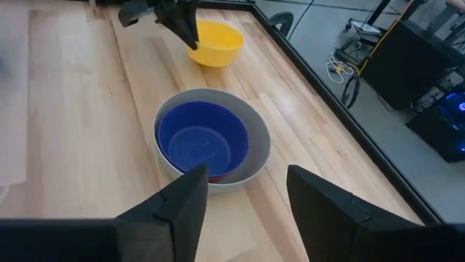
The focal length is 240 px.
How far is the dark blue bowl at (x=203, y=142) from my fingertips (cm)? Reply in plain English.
Distance from the claw tips to the dark blue bowl at (x=203, y=142) is estimated at 25.1 cm.
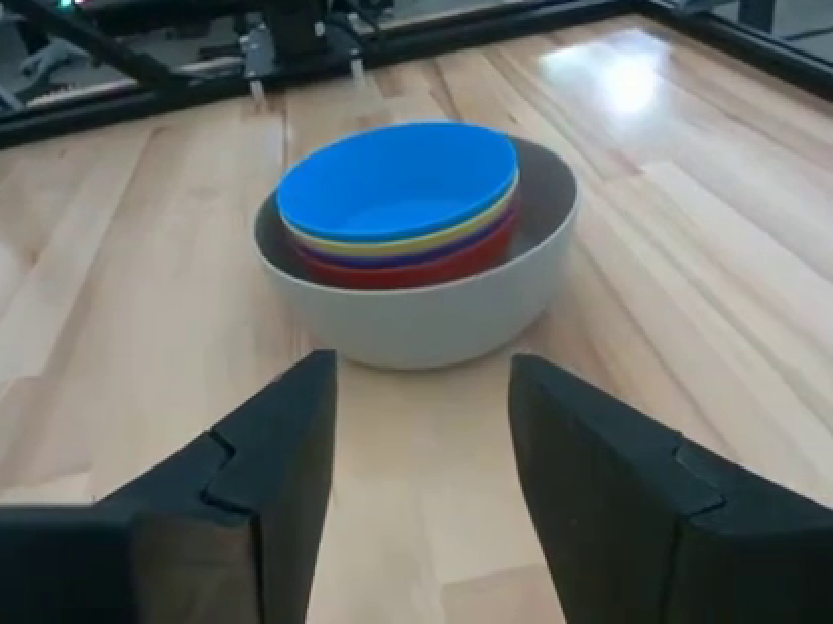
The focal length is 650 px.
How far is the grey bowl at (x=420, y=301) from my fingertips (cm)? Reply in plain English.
Distance from the claw tips to the grey bowl at (x=420, y=301) is estimated at 15.1 cm.
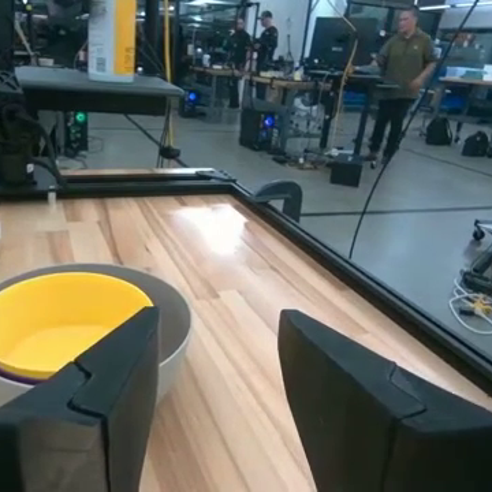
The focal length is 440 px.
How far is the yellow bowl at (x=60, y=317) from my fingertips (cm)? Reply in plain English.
Distance from the claw tips to the yellow bowl at (x=60, y=317) is estimated at 28.0 cm.
